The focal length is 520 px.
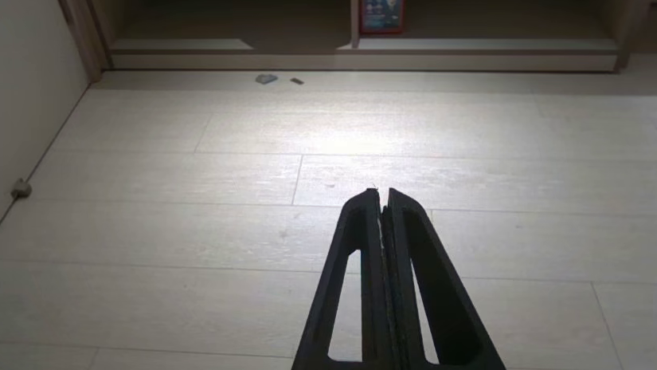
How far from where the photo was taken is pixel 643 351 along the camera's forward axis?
849 mm

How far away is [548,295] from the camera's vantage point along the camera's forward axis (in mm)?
951

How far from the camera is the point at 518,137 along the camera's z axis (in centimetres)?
135.3

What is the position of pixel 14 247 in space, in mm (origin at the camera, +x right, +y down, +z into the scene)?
(-686, 137, 1127)

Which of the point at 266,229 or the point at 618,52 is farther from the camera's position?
the point at 618,52

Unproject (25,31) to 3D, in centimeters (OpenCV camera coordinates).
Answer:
(-76.4, -38.5, 134.5)

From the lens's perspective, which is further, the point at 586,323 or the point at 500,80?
the point at 500,80

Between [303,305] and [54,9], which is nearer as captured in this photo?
[303,305]

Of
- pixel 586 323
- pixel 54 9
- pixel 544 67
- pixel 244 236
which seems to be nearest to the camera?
pixel 586 323

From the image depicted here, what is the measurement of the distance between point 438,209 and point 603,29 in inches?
38.06

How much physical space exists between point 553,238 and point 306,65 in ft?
3.08

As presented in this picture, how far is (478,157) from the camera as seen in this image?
1.29m

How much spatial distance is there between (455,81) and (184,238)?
942mm

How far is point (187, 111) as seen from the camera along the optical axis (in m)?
1.51

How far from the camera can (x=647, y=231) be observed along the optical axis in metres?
1.07

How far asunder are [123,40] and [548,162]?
1353mm

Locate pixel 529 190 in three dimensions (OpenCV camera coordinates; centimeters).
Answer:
(46.4, 1.2, 118.6)

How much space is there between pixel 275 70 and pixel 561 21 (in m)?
0.94

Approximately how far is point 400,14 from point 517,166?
66.7cm

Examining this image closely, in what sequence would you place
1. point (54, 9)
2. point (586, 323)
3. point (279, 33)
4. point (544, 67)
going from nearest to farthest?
point (586, 323)
point (54, 9)
point (544, 67)
point (279, 33)

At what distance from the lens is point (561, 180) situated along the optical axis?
121.2 cm

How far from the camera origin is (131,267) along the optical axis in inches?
41.74

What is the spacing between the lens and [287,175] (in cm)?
126.4
